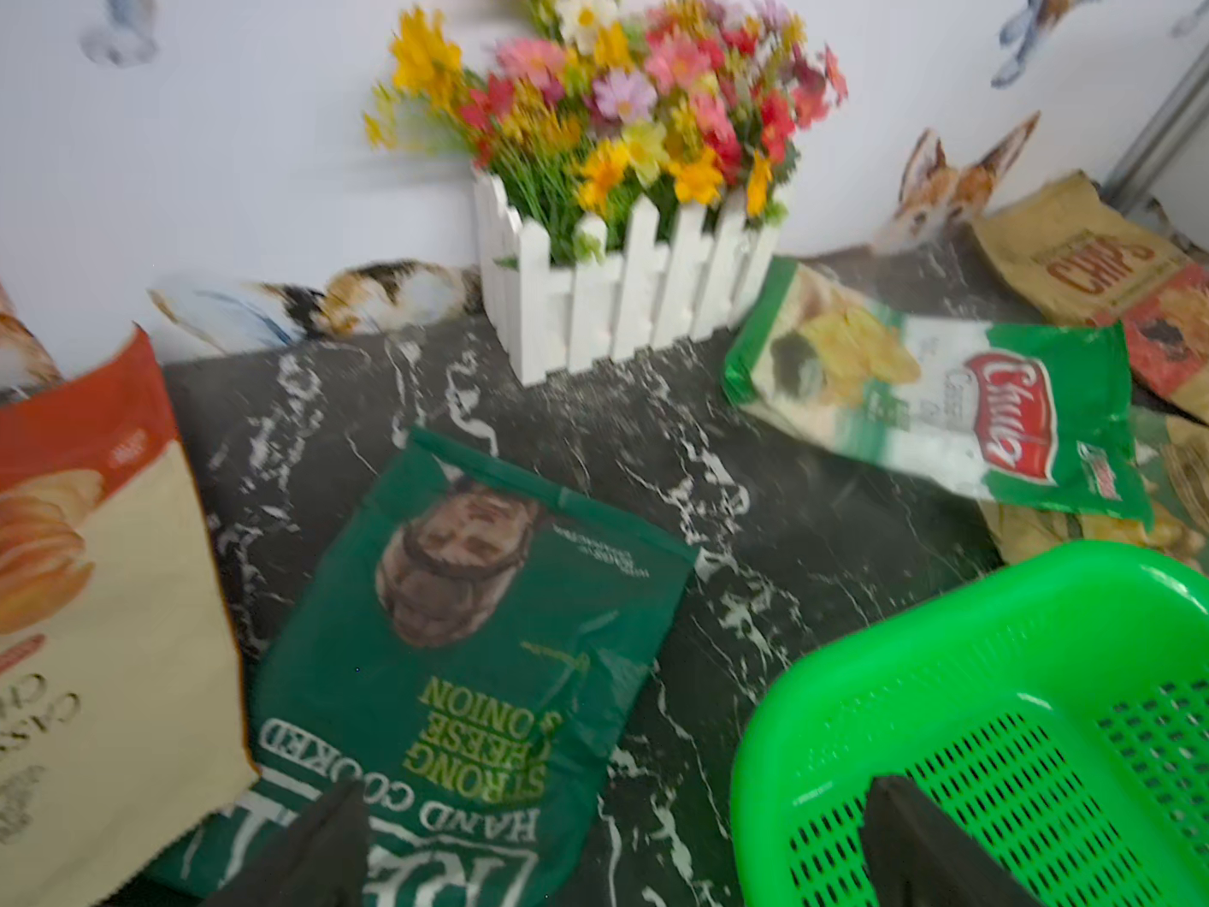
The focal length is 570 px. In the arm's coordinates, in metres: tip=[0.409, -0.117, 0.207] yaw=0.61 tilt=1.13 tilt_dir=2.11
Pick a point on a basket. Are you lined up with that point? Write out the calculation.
Basket: at (1102, 714)
Spot straight below the gripper: (568, 902)
Offset right in the image ≈ 0.280 m
Offset up in the image ≈ 0.075 m
Image right, in the arm's axes = (cos(yaw), sin(yaw)) = (cos(0.61), sin(0.61)) = (0.820, 0.573)
Image up, in the arm's axes = (-sin(yaw), cos(yaw)) = (-0.573, 0.820)
Move = offset right * image right + offset up * image up = 0.280 * (0.820, 0.573) + 0.075 * (-0.573, 0.820) = (0.187, 0.222) m
Goal = tip + move = (0.409, -0.117) + (0.187, 0.222) = (0.596, 0.105) m
Distance to move = sqrt(0.187^2 + 0.222^2) = 0.290 m
Lined up (within 0.02 m)? 0.290 >= 0.02, so no
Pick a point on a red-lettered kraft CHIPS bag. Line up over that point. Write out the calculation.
Red-lettered kraft CHIPS bag: at (37, 720)
Spot straight below the gripper: (568, 902)
Offset right in the image ≈ -0.238 m
Offset up in the image ≈ 0.060 m
Image right, in the arm's axes = (cos(yaw), sin(yaw)) = (cos(0.61), sin(0.61)) = (0.820, 0.573)
Image up, in the arm's axes = (-sin(yaw), cos(yaw)) = (-0.573, 0.820)
Move = offset right * image right + offset up * image up = -0.238 * (0.820, 0.573) + 0.060 * (-0.573, 0.820) = (-0.230, -0.087) m
Goal = tip + move = (0.409, -0.117) + (-0.230, -0.087) = (0.179, -0.204) m
Distance to move = sqrt((-0.230)^2 + (-0.087)^2) = 0.246 m
Already lined up (within 0.02 m)? 0.246 >= 0.02, so no
